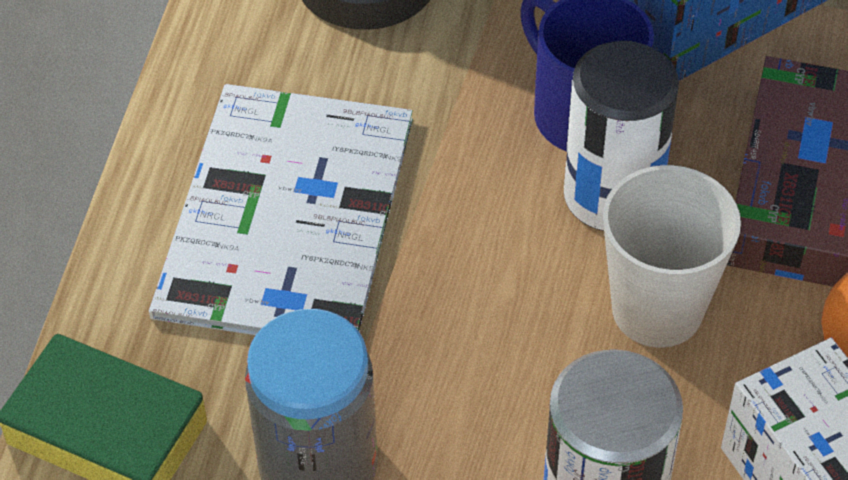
In camera coordinates, the cup at 670,238 has a depth of 1.2 meters.
The estimated depth of the can at 616,122 from the camera is 1.2 meters.
The book at 283,211 has a depth from the camera of 1.3 meters.
Of the jar at 312,399 and pixel 737,100, the shallower in depth is the jar at 312,399.
The photo places pixel 178,185 at a depth of 1.3 meters.
